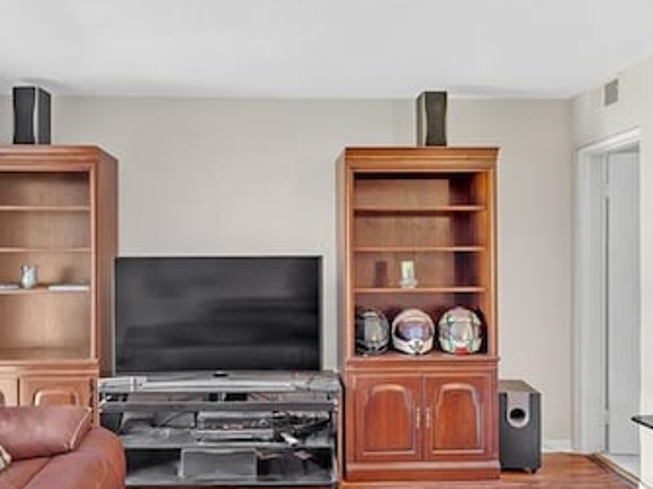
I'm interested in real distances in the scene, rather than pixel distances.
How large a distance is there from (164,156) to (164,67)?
87 centimetres

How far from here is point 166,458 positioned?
4117 mm

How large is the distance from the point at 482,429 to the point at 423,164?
5.45ft

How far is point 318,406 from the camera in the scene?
13.5ft

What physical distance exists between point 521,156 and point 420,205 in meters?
0.83

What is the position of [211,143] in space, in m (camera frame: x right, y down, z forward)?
(-0.79, -0.69, 4.78)

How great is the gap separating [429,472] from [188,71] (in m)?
2.80

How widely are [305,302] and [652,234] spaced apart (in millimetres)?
2000

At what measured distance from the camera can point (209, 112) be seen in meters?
4.78

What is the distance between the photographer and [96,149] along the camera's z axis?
422cm

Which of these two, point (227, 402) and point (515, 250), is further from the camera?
point (515, 250)

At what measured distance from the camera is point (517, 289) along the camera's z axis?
16.4 ft

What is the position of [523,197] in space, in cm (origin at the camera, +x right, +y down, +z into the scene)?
(135, -32, 502)

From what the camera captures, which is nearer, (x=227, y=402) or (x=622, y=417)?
(x=227, y=402)

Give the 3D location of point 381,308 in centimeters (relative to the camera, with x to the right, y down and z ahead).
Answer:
(36, 44, 481)

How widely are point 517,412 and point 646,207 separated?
1.45 metres

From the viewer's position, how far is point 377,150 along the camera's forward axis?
4357 mm

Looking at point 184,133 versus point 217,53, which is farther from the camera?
point 184,133

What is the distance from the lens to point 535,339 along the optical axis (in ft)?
16.4

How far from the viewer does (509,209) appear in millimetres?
5015

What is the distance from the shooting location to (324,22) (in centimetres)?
332
